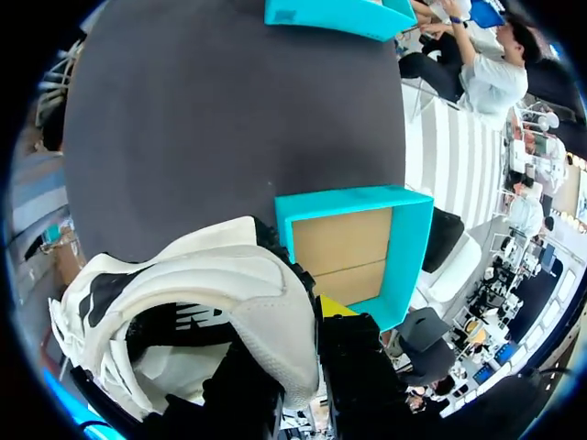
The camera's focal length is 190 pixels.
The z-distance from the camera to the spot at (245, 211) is 38.6 cm.
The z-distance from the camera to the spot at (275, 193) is 38.9 cm.
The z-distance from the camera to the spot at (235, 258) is 8.7 cm.
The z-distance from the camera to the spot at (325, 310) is 9.5 cm.
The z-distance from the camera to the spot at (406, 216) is 41.5 cm.
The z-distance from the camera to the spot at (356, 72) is 32.7 cm.
